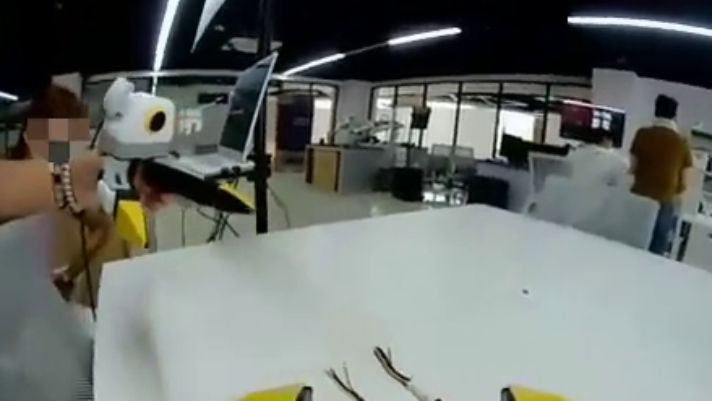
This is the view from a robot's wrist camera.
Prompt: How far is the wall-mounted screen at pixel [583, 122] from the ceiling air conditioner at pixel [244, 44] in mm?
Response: ~5291 mm

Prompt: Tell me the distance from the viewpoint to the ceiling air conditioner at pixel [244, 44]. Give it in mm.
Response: ~4746 mm

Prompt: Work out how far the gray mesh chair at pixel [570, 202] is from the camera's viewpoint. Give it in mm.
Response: ~1095 mm

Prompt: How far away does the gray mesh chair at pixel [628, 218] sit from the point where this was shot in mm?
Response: ~921 mm

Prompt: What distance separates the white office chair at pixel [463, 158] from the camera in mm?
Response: ~5855 mm

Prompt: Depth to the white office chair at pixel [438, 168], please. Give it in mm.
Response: ~5963 mm

